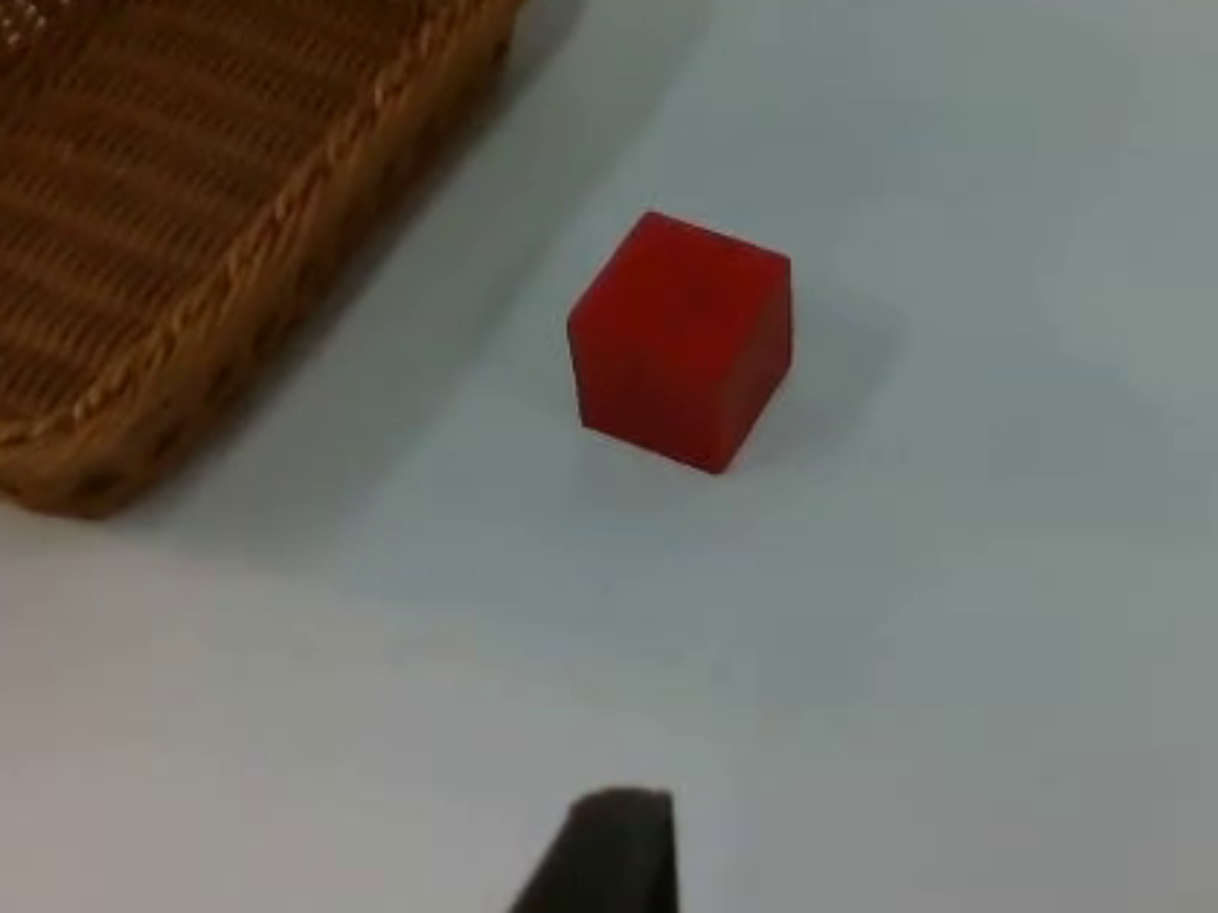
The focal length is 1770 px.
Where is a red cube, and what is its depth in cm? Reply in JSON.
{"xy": [678, 338], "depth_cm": 49.6}
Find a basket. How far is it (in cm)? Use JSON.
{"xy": [4, 446], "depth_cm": 45.6}
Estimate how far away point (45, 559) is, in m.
0.514
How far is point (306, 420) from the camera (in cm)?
54.3
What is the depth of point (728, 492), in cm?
52.2
